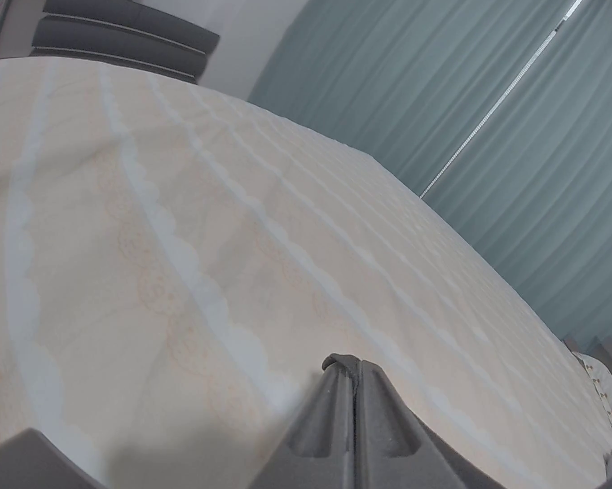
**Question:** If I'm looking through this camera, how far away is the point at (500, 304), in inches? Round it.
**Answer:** The camera is 16in from the point at (500, 304).

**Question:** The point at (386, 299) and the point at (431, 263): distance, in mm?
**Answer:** Roughly 198mm.

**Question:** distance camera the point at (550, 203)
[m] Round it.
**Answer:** 0.81m.

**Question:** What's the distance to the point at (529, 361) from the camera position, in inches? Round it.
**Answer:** The camera is 10in from the point at (529, 361).

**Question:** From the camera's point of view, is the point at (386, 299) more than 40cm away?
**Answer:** no

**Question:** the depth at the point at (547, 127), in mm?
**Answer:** About 740mm.

